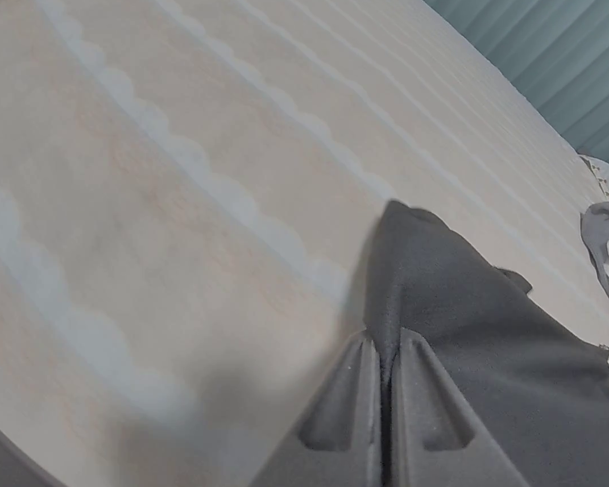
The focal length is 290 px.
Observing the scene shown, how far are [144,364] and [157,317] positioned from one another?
16mm

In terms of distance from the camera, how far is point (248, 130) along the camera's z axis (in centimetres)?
15.2

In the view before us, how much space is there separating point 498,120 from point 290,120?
1.482 ft

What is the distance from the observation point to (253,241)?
5.00 inches

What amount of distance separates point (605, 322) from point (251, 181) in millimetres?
433

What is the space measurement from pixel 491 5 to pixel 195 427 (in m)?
1.657

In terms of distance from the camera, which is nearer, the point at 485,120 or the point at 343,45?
the point at 343,45

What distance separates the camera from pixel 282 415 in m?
0.101

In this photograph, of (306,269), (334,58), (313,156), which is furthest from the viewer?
(334,58)

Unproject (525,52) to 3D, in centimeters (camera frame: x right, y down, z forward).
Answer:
(102.4, -90.0, 95.0)

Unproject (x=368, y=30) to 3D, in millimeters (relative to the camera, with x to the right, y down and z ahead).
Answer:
(70, -272, 312)

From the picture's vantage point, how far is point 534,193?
321 millimetres

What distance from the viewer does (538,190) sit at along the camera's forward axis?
1.092 feet

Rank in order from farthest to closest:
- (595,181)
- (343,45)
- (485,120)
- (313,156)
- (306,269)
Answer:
(595,181) > (485,120) > (343,45) > (313,156) > (306,269)

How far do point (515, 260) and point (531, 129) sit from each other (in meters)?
0.604

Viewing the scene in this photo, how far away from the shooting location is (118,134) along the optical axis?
11.8cm

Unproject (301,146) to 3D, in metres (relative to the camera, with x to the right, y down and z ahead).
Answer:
(-0.003, -0.054, 0.163)

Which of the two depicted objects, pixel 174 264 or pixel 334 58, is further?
pixel 334 58

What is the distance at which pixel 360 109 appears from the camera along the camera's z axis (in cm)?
21.0

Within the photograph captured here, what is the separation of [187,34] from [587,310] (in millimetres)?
460

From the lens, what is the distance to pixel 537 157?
43.3cm

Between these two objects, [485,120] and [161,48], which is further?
[485,120]

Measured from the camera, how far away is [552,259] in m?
0.252
